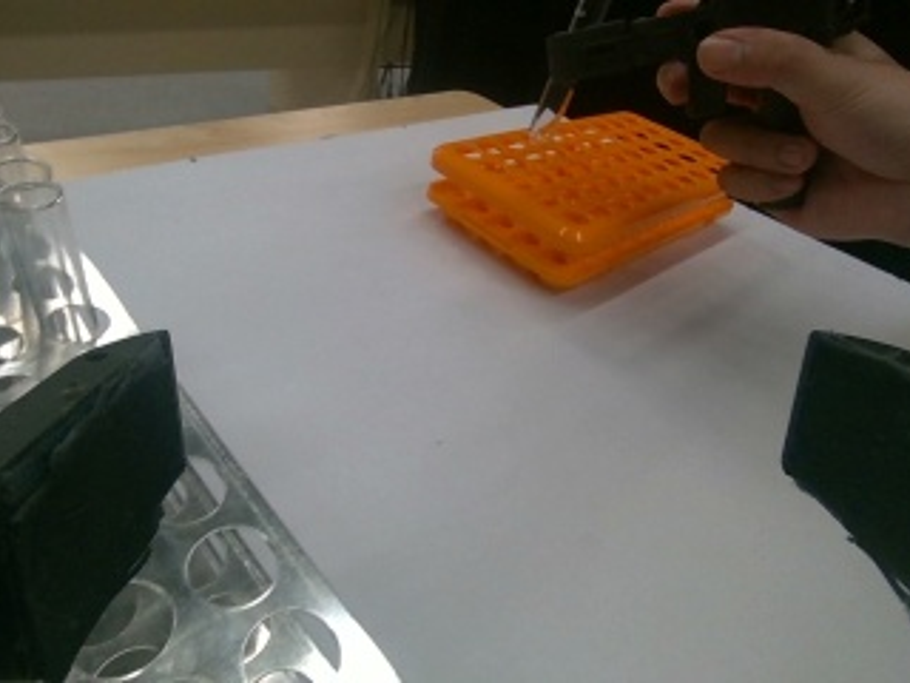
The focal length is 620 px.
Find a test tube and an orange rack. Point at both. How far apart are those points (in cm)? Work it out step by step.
Test tube: pixel (29, 206), depth ≈ 16.0 cm
Orange rack: pixel (575, 194), depth ≈ 38.3 cm
Difference across the image ≈ 20.8 cm
Depth difference = 38.3 − 16.0 = 22.3 cm
Distance = √(difference across the image² + depth difference²) = √(20.8² + 22.3²) = 30.5 cm
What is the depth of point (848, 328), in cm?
41.0
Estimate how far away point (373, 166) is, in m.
0.469
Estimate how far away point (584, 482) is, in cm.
26.3
